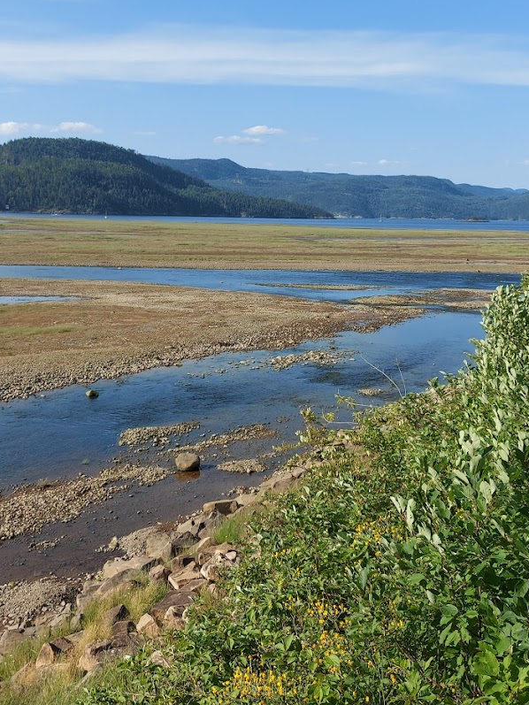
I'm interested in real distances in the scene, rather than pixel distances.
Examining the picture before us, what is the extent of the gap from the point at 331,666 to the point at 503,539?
1.58 m

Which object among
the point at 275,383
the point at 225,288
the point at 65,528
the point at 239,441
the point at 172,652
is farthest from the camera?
the point at 225,288

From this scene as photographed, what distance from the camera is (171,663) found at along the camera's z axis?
6.72 meters

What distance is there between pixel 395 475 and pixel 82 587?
24.1 feet

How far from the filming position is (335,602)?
6.28m

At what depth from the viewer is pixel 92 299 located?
158 ft

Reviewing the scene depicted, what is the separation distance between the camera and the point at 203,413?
78.4 feet

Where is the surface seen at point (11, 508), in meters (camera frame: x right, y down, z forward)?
(-6.15, 3.76, 16.53)

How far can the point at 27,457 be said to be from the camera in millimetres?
19816

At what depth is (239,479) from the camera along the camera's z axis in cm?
1817

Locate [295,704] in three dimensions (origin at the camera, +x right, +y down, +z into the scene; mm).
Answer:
(230, 2524, 4874)

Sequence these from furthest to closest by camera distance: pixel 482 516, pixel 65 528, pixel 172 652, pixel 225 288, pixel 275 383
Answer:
1. pixel 225 288
2. pixel 275 383
3. pixel 65 528
4. pixel 172 652
5. pixel 482 516

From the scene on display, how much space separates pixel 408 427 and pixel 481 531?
5.21 metres

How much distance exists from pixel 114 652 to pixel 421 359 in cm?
2499

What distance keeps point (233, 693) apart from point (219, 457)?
14681 millimetres

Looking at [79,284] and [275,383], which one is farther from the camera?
[79,284]

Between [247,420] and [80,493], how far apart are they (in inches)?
282

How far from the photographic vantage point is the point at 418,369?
96.3 ft

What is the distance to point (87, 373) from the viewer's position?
95.0 feet

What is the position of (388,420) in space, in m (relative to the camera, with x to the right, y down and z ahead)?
(2.14, 1.15, 11.13)

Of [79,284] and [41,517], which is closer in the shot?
[41,517]

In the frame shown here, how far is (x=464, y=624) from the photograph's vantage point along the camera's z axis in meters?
4.19

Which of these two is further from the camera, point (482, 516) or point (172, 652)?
point (172, 652)
